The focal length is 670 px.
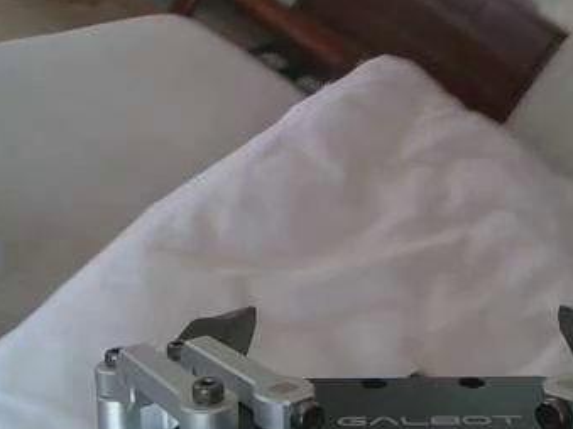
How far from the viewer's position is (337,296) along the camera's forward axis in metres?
0.62

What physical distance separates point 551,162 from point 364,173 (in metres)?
2.87

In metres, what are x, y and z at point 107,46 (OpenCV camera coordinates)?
(-0.335, -0.319, 1.287)

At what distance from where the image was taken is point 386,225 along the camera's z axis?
804mm

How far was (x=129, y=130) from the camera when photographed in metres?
1.07

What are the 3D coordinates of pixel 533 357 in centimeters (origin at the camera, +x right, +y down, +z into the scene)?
(27.2, 15.8, 71.9)

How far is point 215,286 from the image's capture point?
0.52m

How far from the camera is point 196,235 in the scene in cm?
57.4

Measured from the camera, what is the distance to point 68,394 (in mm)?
382

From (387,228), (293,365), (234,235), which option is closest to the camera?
(293,365)

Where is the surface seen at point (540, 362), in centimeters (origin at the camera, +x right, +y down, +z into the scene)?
(28.0, 16.4, 72.0)

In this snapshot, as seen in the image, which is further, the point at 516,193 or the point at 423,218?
the point at 516,193

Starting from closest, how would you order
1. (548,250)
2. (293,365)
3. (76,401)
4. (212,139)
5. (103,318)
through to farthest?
(76,401) → (103,318) → (293,365) → (548,250) → (212,139)

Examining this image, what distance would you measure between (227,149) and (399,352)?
660mm

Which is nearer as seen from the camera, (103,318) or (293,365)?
(103,318)

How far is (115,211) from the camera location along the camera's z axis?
0.89 meters

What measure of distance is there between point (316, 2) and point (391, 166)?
7.383ft

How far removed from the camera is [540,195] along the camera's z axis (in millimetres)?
1277

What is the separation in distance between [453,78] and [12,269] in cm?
259.1

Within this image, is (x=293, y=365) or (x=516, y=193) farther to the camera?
(x=516, y=193)

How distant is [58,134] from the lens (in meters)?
0.97

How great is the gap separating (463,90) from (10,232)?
2567 millimetres

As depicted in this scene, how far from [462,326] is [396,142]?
45.7cm
